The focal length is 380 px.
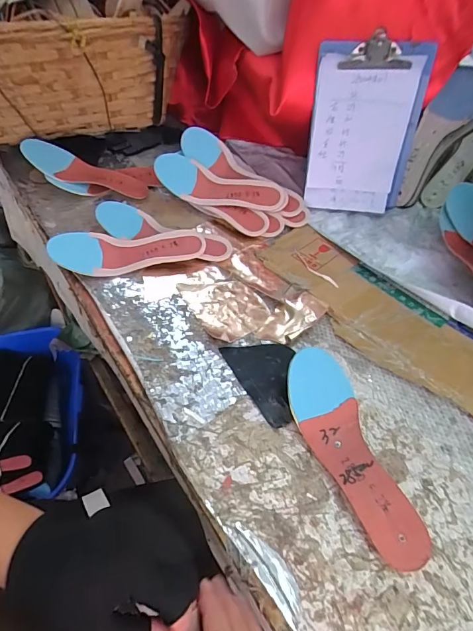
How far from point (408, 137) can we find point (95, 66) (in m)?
0.475

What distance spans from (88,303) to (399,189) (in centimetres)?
49.1

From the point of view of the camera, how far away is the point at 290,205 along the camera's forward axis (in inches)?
23.74

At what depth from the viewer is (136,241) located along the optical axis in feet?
1.800

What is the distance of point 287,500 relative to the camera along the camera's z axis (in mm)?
344

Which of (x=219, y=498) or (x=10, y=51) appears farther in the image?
(x=10, y=51)

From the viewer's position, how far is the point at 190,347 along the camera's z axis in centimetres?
45.2

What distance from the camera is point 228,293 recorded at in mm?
509

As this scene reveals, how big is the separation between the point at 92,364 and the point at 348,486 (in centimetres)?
89.8

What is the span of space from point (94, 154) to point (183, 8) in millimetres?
288

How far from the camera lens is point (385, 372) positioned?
0.433 metres

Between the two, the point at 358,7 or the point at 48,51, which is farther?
the point at 48,51

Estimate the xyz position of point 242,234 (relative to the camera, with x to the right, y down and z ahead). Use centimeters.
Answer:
(1.0, -12.4, 58.7)

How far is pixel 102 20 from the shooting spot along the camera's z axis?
53.4 centimetres

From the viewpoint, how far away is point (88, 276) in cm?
51.4

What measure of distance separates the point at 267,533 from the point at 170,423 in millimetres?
135

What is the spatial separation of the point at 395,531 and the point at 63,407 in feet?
3.266

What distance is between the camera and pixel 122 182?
2.120 ft

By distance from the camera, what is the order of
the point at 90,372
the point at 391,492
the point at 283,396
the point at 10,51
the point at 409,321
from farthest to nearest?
the point at 90,372
the point at 10,51
the point at 409,321
the point at 283,396
the point at 391,492

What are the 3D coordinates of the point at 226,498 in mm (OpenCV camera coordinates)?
(-9, 163, 342)

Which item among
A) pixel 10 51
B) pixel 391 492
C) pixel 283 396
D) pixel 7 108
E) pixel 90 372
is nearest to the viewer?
pixel 391 492

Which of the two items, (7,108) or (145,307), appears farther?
(7,108)

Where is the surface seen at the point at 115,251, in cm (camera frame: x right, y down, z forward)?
(-16.8, -8.9, 53.5)
